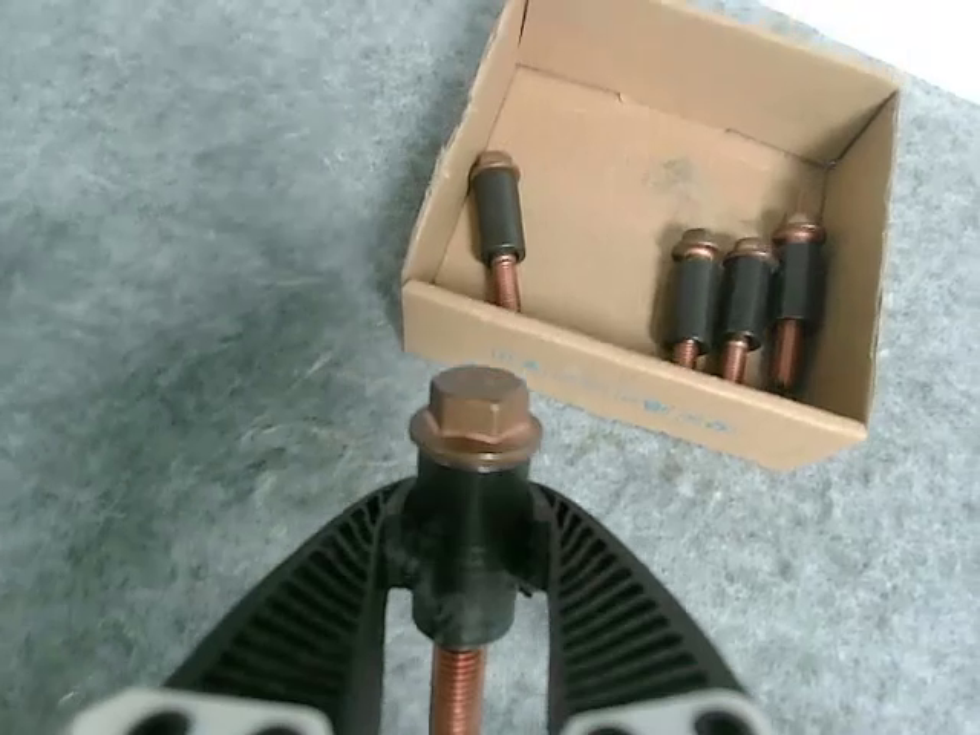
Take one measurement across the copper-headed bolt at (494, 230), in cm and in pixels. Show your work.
Real span ≈ 1.6 cm
Opposite edges: (479, 232), (522, 228)
Span in pixels = √((522 - 479)² + (232 - 228)²) = 43 px
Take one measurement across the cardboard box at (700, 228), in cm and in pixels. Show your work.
Real span ≈ 15.6 cm
Opposite edges: (444, 149), (881, 285)
Span in pixels = √((881 - 444)² + (285 - 149)²) = 458 px
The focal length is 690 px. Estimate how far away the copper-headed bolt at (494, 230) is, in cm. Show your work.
Distance from the camera = focal length · real span / span in pixels = 690 · 1.6 / 43 = 25.7 cm
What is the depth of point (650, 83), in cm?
29.9
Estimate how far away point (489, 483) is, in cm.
10.0
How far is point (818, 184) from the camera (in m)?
0.308
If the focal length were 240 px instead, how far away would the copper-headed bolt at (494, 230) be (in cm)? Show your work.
Distance from the camera = focal length · real span / span in pixels = 240 · 1.6 / 43 = 8.9 cm
